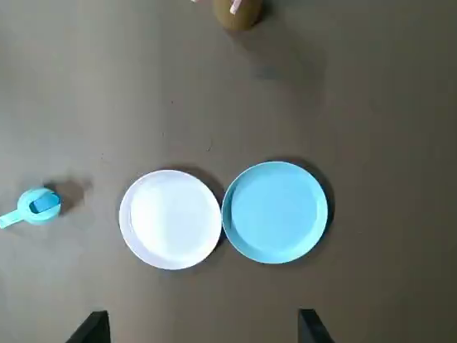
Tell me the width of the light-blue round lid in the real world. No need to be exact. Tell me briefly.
It's about 18 centimeters across.
